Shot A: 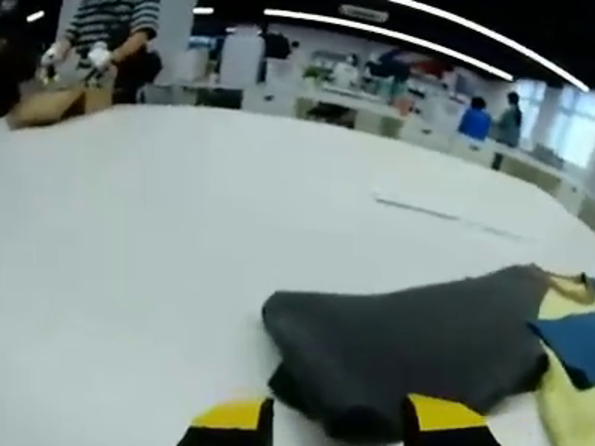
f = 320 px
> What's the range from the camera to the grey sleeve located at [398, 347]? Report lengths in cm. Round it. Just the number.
19
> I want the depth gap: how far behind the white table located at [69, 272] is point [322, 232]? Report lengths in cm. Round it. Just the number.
12
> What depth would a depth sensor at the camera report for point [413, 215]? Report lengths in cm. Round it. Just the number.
42
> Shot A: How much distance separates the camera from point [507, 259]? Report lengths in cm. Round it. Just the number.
35
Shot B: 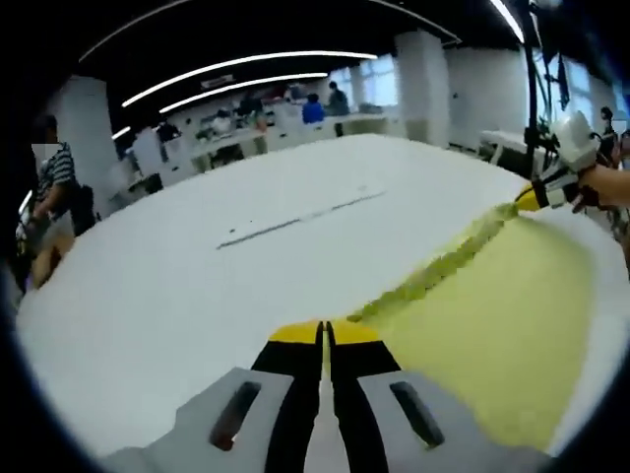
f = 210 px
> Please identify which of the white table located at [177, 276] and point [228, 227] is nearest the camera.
white table located at [177, 276]
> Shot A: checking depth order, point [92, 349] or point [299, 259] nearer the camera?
point [92, 349]
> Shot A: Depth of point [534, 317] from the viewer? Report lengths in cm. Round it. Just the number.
24
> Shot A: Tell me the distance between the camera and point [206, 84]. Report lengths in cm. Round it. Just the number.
222
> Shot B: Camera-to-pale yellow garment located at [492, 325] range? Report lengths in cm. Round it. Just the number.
12
